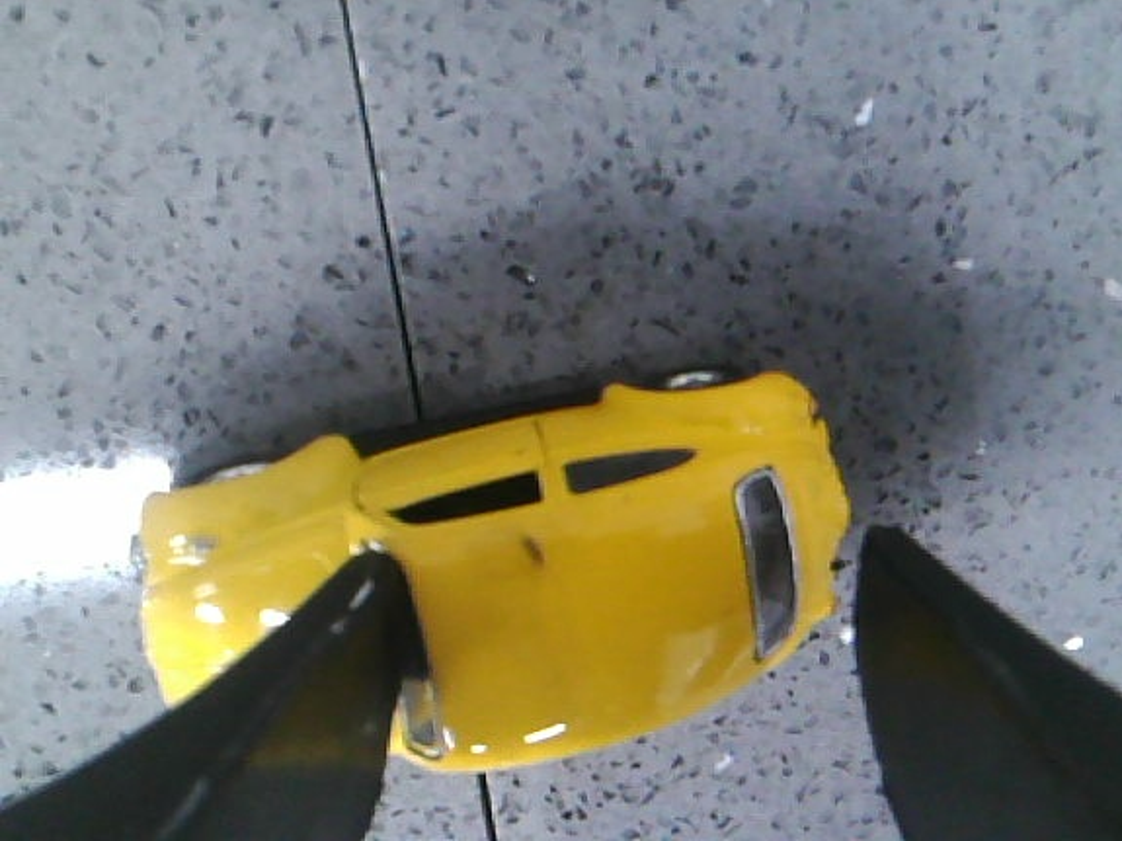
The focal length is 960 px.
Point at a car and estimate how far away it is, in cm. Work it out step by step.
Location: (613, 557)
Edge pixels: (470, 426), (530, 762)
Size in pixels = sqrt((530 - 470)**2 + (762 - 426)**2) = 341 px
Actual size ~ 4.2 cm
Depth = focal length * actual size / size in pixels = 960 * 4.2 / 341 = 11.8 cm
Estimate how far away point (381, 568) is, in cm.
10.7
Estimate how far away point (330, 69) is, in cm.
14.1
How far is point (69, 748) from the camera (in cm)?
14.9
